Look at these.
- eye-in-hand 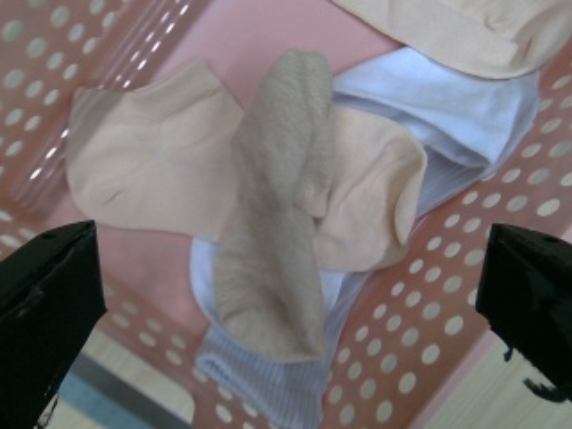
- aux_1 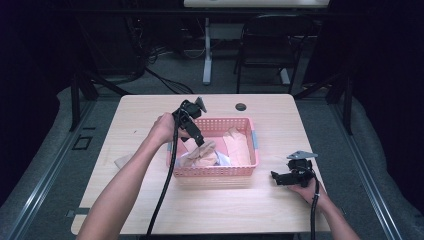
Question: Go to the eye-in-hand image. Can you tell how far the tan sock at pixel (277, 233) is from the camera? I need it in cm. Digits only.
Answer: 16.4

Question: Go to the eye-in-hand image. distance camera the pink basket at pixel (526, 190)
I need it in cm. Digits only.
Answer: 18.2

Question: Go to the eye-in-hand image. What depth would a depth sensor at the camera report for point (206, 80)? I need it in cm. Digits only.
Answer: 19.9

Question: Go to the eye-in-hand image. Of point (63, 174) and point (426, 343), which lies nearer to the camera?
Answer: point (426, 343)

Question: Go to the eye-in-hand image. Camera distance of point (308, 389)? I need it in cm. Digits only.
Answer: 19.9

